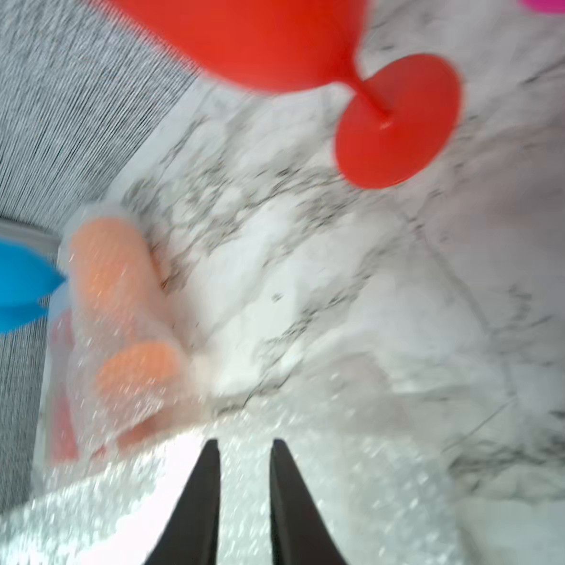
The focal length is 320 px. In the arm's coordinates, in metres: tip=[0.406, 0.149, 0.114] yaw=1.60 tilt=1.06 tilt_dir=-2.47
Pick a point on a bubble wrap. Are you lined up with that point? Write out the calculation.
Bubble wrap: at (92, 526)
Where the gripper would land if lowered vertically: (395, 431)
Error right in the image: about -0.230 m
Error up in the image: about -0.082 m
Image right, in the arm's axes = (cos(yaw), sin(yaw)) = (cos(1.60), sin(1.60)) = (-0.029, 1.000)
Image up, in the arm's axes = (-sin(yaw), cos(yaw)) = (-1.000, -0.029)
Move = error right * image right + error up * image up = -0.230 * (-0.029, 1.000) + (-0.082) * (-1.000, -0.029) = (0.089, -0.228) m
New position = tip + move = (0.406, 0.149) + (0.089, -0.228) = (0.495, -0.079) m
Length of the move = sqrt(0.089^2 + (-0.228)^2) = 0.245 m
Lined up (within 0.02 m)? 0.245 >= 0.02, so no
